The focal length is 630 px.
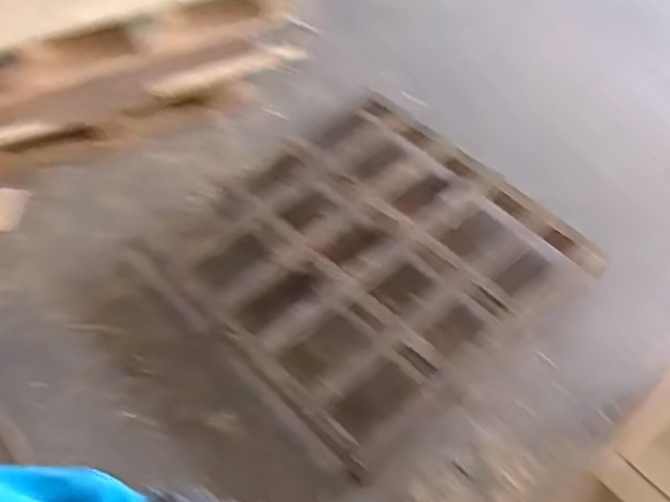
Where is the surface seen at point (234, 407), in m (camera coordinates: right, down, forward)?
(-0.247, 0.388, 1.559)

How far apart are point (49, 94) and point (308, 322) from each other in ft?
3.51

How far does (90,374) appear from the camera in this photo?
1611mm

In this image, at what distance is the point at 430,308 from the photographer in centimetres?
164.5

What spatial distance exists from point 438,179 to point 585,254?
48.1cm

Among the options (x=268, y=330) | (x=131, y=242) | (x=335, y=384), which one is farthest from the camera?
(x=131, y=242)

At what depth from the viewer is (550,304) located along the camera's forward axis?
162.2 cm

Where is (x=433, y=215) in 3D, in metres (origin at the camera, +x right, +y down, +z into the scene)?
(0.278, -0.099, 1.773)

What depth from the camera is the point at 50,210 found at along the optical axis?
1.86 m

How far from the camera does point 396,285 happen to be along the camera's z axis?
5.567 ft

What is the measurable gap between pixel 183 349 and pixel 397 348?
0.55 metres

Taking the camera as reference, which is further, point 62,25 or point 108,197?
point 62,25

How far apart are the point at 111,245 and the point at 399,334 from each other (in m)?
0.87

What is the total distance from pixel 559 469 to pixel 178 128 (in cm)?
145.8

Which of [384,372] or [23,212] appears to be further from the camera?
[23,212]

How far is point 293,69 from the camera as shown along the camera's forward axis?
6.932 feet

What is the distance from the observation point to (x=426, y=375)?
4.745 ft

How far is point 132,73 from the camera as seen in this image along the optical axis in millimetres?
2023

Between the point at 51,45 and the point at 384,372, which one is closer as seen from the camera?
the point at 384,372

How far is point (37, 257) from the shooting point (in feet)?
5.92

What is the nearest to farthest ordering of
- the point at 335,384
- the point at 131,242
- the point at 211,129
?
the point at 335,384 < the point at 131,242 < the point at 211,129

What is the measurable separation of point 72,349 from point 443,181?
3.720 feet

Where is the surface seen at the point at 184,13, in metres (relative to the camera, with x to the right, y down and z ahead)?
(-0.491, -0.779, 2.139)
